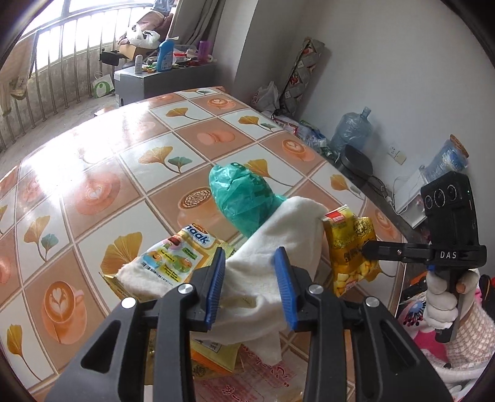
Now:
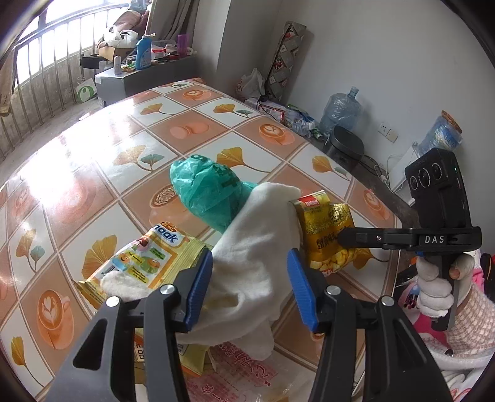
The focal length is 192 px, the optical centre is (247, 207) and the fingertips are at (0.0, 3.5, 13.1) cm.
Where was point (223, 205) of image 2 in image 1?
[253, 212]
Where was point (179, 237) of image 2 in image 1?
[211, 239]
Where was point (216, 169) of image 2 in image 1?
[252, 179]
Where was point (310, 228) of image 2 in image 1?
[338, 242]
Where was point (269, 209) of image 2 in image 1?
[296, 220]
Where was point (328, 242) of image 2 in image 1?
[353, 254]
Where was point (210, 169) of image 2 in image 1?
[247, 178]
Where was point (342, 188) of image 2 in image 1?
[356, 207]
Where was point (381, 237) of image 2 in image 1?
[402, 251]
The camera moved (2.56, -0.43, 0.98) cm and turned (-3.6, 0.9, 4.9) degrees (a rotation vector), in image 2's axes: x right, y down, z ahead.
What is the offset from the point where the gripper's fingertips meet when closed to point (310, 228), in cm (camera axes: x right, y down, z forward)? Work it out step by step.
Match in image 1: (338, 242)
Lens distortion: too large to triangulate
Depth ~ 15.3 cm
Right of the camera ~ 5.2 cm
Down from the camera ~ 1.7 cm
From the fingertips = (right, down, depth) - fingertips = (5.2, 1.7, 15.3) - (0.0, 3.5, 13.1) = (5.2, -1.8, 2.2) cm
Between the fingers? no
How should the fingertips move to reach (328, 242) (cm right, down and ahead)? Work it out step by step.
Match in image 1: (353, 254)
Lens distortion: too large to triangulate
Depth ~ 15.4 cm
Right of the camera ~ 7.0 cm
Down from the camera ~ 3.0 cm
From the fingertips = (right, down, depth) - fingertips = (7.0, 3.0, 15.4) - (0.0, 3.5, 13.1) = (7.0, -0.5, 2.3) cm
Between the fingers? no
